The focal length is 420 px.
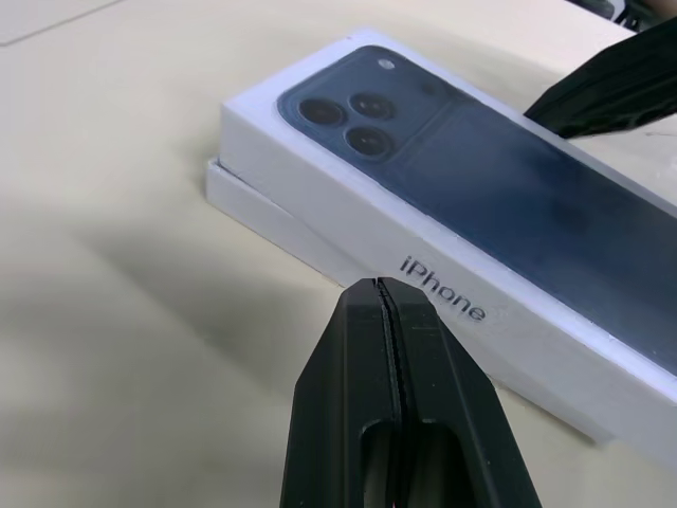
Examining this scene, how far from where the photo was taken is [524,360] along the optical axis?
0.398 feet

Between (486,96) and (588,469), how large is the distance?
0.471 feet

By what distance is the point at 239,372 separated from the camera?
12.3 centimetres

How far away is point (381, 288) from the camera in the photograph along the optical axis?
0.089m

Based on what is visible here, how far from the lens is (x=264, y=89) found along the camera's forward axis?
134mm

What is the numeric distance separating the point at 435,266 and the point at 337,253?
3.7 cm

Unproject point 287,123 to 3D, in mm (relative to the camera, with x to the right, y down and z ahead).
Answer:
(-16, -40, 127)

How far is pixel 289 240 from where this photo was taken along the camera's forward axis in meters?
0.148

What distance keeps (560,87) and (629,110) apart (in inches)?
1.11

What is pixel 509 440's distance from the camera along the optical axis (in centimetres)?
5.8

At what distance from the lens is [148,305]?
0.416 ft

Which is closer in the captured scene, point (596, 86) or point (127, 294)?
point (127, 294)

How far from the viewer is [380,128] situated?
0.138 m

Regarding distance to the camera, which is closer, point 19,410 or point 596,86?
point 19,410

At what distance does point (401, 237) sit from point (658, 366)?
0.251 feet

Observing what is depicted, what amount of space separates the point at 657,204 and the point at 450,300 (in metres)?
0.098

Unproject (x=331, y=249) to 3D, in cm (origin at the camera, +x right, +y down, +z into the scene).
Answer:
(-0.2, -0.2, 14.1)

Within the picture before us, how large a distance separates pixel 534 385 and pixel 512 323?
0.099 ft

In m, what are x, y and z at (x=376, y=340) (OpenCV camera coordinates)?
(0.006, 0.014, 0.069)

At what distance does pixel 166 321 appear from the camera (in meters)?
0.126
